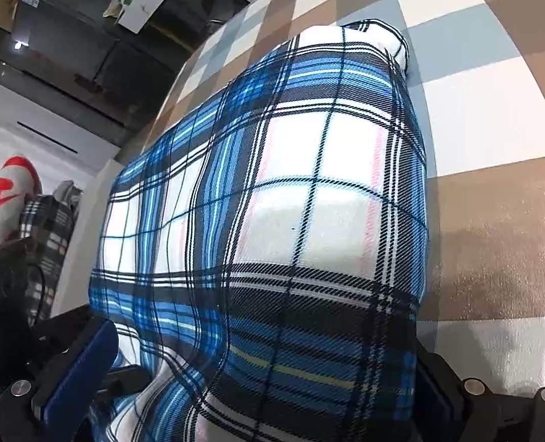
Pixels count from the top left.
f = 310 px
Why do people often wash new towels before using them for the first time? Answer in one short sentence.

Washing removes leftover finishes and loose lint, so the towels absorb water better.

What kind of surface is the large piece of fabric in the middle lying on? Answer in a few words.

A checkered surface

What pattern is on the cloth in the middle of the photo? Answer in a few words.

A plaid pattern

Work out how far point (62, 268) is from the point @ (62, 21). Answer in a sentence.

The point @ (62, 21) lies at a distance from point (62, 268) of about 5 feet.

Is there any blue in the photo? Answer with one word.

Yes

